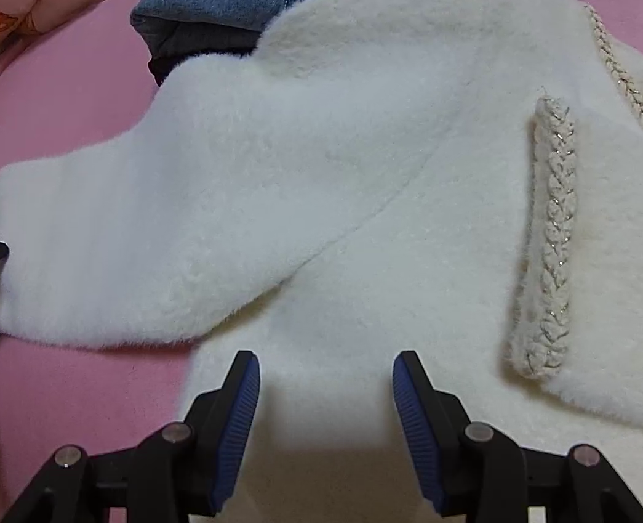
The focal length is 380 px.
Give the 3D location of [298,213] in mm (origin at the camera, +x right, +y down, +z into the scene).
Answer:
(-10, -22, 169)

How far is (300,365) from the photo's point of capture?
156 millimetres

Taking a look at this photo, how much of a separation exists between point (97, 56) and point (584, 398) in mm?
546

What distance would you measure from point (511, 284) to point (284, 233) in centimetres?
10.1

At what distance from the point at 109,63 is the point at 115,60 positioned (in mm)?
10

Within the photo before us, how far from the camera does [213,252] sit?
0.171m

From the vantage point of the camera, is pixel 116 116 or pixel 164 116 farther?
pixel 116 116

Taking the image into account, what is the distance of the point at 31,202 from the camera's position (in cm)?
25.1

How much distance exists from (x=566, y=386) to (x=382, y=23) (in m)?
0.197

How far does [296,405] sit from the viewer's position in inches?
5.93

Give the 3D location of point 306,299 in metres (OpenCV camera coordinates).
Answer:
(-0.007, 0.016, 0.161)

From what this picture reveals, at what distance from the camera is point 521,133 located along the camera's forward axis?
158 mm

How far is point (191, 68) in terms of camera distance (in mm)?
215

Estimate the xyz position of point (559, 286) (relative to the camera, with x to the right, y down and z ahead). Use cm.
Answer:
(10.3, 1.1, 14.0)

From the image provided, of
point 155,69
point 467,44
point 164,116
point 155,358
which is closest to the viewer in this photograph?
point 467,44

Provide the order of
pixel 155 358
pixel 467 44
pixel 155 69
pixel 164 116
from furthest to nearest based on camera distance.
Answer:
pixel 155 69 → pixel 164 116 → pixel 155 358 → pixel 467 44

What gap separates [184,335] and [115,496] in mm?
110

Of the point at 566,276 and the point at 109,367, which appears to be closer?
the point at 566,276

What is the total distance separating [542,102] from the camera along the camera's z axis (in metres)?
0.156

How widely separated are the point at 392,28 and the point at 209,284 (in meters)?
0.160

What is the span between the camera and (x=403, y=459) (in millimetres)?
132

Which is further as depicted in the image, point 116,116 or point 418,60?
point 116,116

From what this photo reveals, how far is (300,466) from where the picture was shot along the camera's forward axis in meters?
0.141
